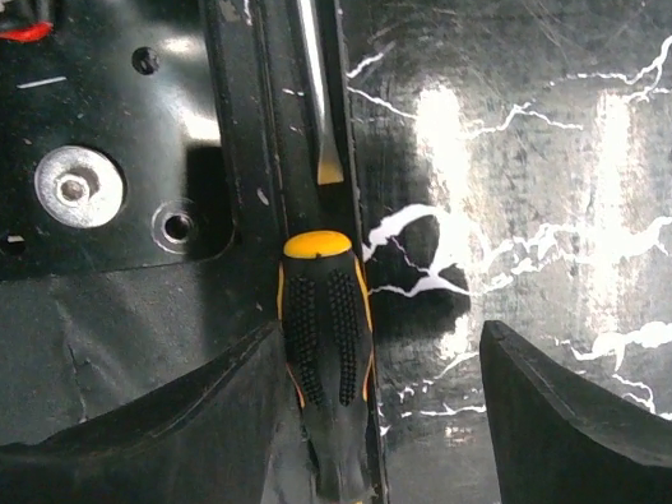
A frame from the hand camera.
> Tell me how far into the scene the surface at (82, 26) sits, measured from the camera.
The camera is 0.132 m from the surface at (82, 26).
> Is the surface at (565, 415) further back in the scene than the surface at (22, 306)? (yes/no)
No.
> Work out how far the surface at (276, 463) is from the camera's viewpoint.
Maybe 0.176 m.
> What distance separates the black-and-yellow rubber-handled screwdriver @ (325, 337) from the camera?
Depth: 0.144 m.
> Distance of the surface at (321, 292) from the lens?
Estimated at 0.142 m.
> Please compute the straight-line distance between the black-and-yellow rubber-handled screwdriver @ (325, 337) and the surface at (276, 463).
Approximately 0.057 m.
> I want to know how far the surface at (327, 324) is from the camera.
Roughly 0.144 m.
